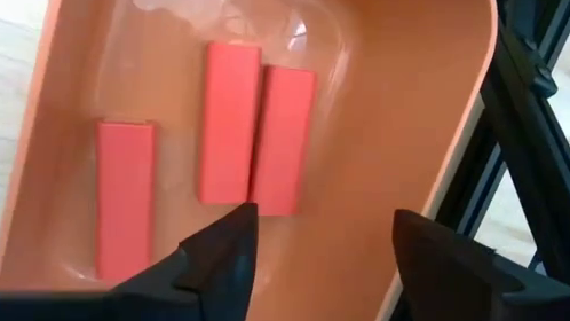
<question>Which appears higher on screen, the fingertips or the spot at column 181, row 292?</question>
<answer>the fingertips</answer>
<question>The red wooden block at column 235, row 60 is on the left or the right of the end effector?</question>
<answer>left</answer>
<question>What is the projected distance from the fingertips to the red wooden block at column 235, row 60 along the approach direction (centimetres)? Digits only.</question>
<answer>6.7</answer>
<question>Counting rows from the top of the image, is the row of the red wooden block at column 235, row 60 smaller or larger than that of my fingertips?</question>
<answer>smaller</answer>
